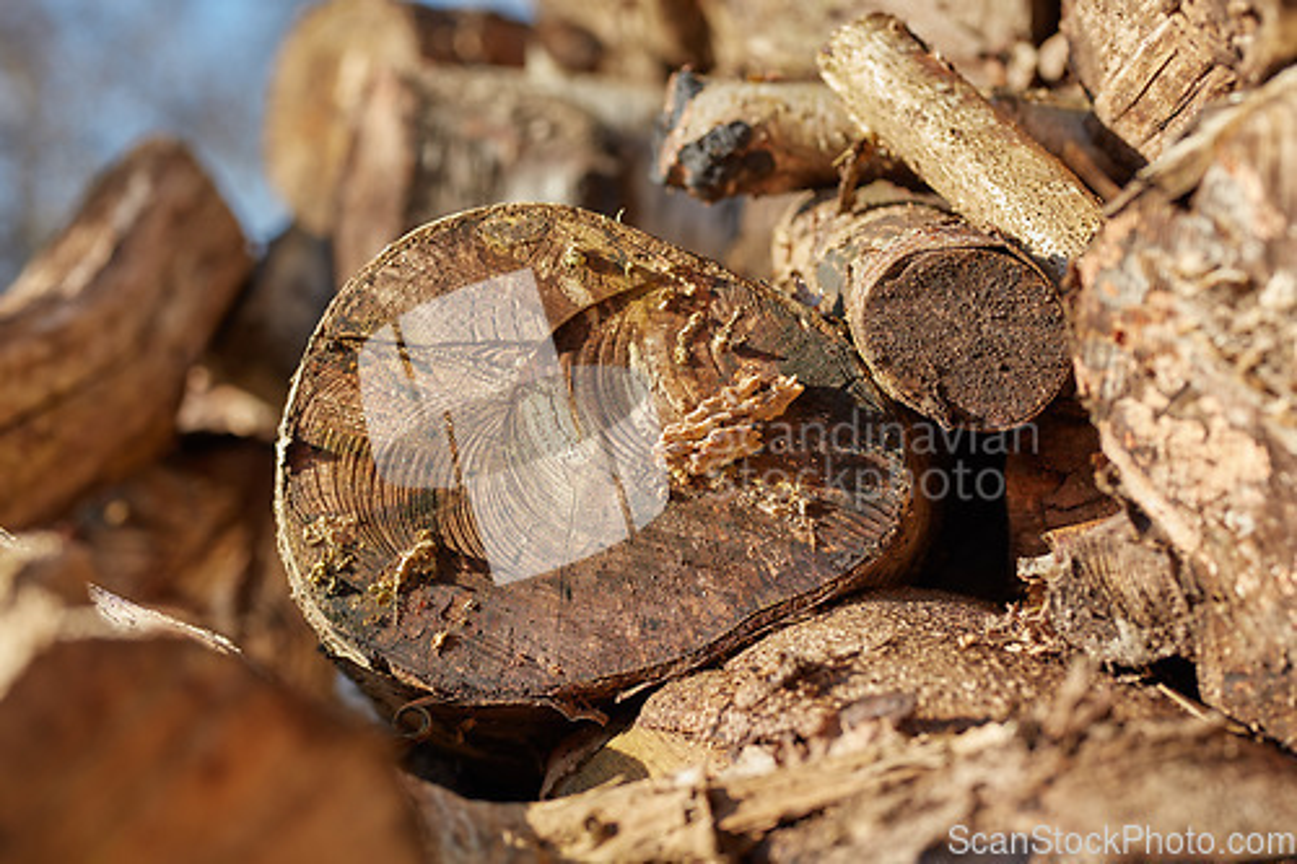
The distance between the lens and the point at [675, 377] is 514mm.
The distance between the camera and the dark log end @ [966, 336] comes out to 482mm.
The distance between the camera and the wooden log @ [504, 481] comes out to 520mm.
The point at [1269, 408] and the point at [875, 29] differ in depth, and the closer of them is the point at [1269, 408].
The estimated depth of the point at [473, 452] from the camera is 517mm.
